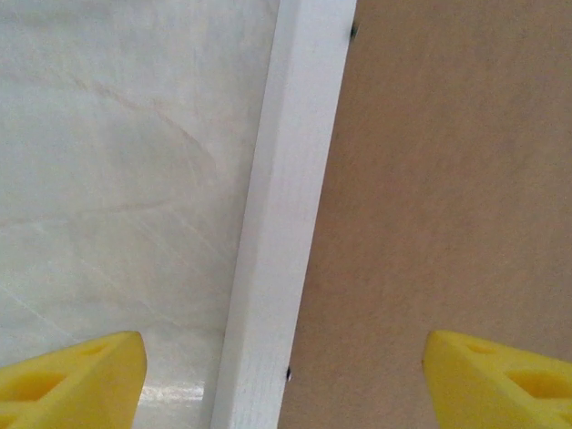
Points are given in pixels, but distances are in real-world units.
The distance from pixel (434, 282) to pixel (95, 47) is 16.8 cm.
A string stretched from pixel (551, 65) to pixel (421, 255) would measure 11.2 cm.
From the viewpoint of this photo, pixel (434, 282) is 17.1 cm away.
